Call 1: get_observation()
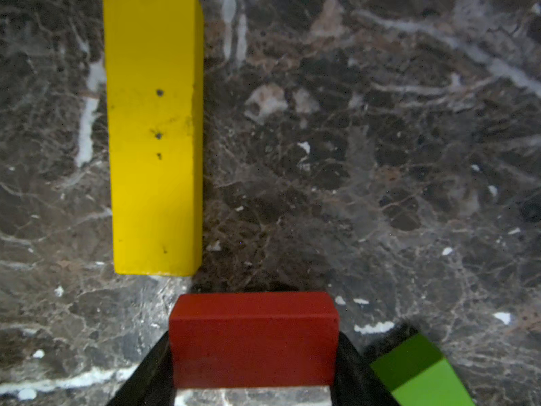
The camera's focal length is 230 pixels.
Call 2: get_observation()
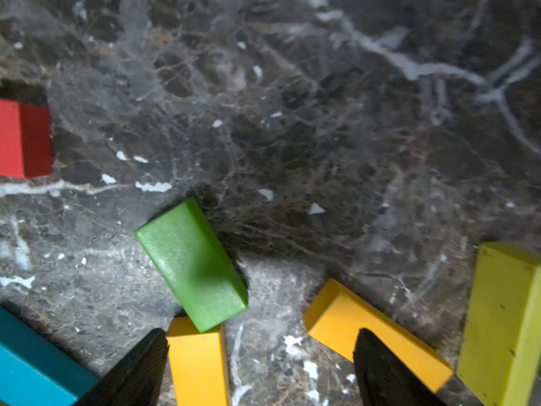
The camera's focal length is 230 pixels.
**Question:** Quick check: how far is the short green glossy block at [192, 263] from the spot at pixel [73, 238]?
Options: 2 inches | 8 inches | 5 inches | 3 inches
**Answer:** 3 inches

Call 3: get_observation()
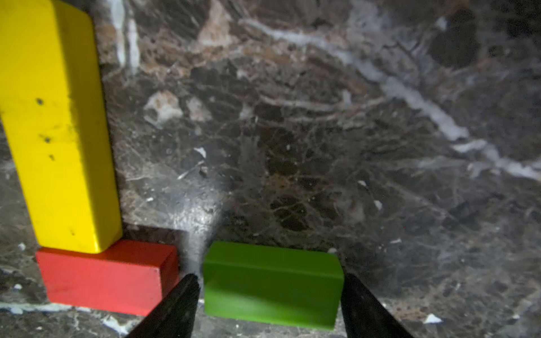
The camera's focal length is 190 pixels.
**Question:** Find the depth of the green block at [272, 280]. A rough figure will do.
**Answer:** 3 inches

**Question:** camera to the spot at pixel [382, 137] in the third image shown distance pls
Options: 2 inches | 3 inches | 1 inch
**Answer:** 3 inches

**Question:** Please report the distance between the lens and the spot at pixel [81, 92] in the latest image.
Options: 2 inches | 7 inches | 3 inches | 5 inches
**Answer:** 3 inches

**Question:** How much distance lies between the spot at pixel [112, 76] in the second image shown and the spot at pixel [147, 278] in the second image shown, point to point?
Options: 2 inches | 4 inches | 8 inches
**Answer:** 4 inches

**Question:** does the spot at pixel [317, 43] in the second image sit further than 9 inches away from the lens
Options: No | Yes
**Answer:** No

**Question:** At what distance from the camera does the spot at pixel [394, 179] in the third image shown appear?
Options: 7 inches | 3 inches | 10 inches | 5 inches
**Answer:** 3 inches

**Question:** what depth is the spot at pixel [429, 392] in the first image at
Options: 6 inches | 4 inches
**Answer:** 4 inches

